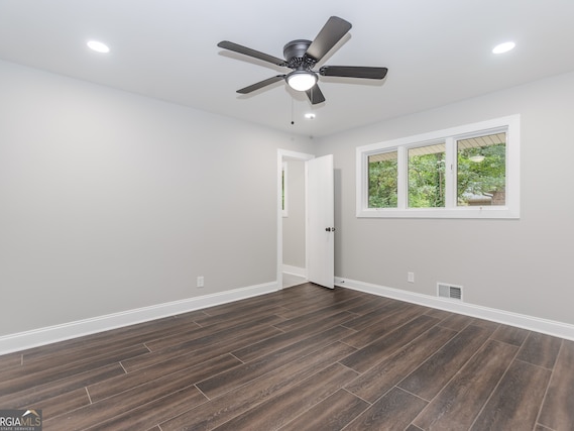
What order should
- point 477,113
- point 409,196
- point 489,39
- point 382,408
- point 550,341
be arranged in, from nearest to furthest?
1. point 382,408
2. point 489,39
3. point 550,341
4. point 477,113
5. point 409,196

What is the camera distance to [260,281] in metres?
4.47

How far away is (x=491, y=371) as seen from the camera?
2.19 m

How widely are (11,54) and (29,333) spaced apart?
2506mm

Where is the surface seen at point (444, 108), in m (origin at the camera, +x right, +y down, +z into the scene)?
(2.05, -1.39, 3.62)

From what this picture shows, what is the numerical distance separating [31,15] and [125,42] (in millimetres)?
565

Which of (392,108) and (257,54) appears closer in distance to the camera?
(257,54)

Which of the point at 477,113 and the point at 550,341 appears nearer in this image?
the point at 550,341

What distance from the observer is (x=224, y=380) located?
2194 mm

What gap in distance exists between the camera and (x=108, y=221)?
127 inches

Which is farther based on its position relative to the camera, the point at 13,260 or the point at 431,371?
the point at 13,260

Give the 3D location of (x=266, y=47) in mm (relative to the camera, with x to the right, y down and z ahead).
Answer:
(-164, -1406, 2419)

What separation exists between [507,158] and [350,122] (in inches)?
83.3

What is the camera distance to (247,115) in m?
4.08

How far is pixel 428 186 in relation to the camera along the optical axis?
3910mm

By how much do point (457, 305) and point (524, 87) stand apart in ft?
8.50

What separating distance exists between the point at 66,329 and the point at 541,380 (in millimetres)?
4204

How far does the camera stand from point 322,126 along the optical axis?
457 centimetres

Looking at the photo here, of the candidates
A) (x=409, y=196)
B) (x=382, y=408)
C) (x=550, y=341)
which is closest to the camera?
(x=382, y=408)

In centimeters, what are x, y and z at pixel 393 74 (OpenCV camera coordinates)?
(107, -141, 280)

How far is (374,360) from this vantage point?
2.41 metres

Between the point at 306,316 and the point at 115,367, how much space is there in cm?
196

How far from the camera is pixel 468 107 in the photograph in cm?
340
